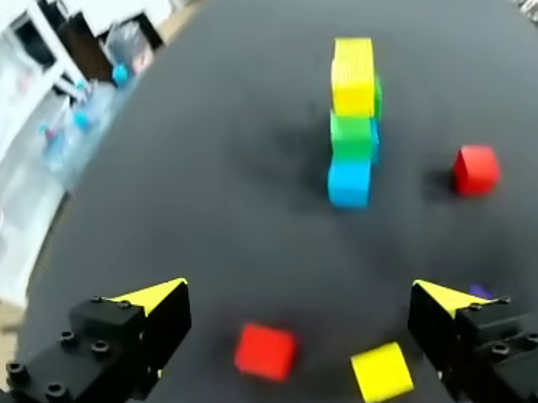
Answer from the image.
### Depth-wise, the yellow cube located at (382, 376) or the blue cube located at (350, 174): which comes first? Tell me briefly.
The yellow cube.

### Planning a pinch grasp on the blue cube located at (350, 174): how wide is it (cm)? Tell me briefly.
Somewhere near 3.1cm.

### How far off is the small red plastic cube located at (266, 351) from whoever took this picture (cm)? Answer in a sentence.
I'd say 16.8cm.

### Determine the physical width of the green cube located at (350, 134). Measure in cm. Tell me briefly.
3.1cm

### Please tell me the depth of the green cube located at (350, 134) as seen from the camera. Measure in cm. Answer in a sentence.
The camera is 21.9cm from the green cube located at (350, 134).

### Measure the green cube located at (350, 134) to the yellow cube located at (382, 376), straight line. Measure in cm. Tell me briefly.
Around 16.6cm.

